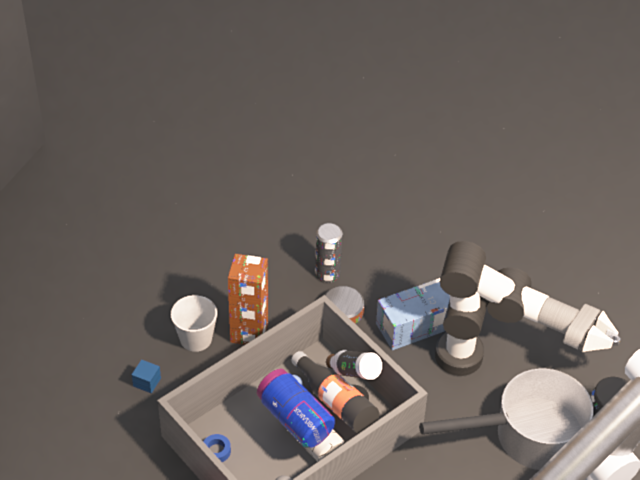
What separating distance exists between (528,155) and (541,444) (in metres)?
0.838

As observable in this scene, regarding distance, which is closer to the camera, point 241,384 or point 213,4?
point 241,384

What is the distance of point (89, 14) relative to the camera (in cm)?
357.2

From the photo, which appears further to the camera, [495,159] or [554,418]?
[495,159]

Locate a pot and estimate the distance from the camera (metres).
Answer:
(531,416), 2.809 metres

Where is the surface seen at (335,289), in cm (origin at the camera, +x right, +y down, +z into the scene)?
(3.2, 10.1, 296.8)

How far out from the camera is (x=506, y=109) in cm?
337.9

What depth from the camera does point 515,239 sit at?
3114 mm

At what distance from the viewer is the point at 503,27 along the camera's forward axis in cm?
357.1

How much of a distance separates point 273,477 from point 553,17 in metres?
1.492

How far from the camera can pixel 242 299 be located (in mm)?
2805

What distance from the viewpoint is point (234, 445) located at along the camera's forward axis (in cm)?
275.4

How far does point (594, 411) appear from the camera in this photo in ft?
8.967

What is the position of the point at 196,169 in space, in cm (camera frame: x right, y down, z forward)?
(-27.5, -15.7, 323.2)

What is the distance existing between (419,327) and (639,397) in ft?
1.799

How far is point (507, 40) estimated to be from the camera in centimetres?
353.9

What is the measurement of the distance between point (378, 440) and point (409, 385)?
4.71 inches

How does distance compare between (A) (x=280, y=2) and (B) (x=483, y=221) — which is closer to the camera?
(B) (x=483, y=221)
